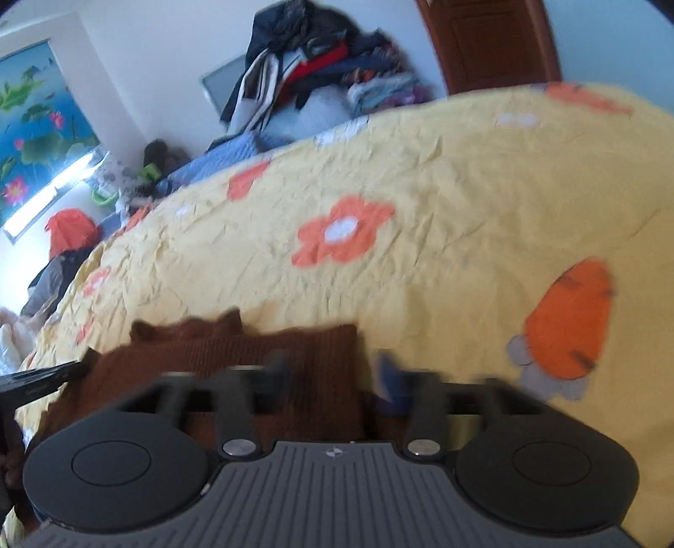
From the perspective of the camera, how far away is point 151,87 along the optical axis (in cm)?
205.2

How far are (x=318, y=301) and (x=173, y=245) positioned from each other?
0.339 metres

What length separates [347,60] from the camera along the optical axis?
60.22 inches

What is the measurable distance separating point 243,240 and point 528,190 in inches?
11.69

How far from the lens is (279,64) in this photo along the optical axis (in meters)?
1.499

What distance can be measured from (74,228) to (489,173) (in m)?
1.702

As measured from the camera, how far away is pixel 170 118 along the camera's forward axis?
2.289 m

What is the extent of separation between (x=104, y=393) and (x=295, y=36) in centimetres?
191.9

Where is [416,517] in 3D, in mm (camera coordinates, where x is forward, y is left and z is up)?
(39, -13, -37)

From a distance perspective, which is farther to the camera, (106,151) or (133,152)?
(133,152)

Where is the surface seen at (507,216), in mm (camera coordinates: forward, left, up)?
(204, -128, 50)

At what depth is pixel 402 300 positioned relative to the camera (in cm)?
19.2

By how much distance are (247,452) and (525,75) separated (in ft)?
8.559

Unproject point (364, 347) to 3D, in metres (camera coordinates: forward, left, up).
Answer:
(0.180, -0.017, -0.037)

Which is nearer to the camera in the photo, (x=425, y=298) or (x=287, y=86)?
(x=425, y=298)

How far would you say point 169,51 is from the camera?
181.1cm

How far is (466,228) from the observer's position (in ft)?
0.700

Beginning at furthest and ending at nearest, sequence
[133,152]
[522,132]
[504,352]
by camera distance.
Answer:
[133,152] → [522,132] → [504,352]

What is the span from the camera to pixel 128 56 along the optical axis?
1797 millimetres

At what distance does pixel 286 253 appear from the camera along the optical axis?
0.951 feet

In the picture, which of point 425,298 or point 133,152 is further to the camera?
point 133,152

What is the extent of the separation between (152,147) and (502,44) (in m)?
3.058

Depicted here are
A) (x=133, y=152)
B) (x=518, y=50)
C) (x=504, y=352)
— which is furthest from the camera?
(x=133, y=152)
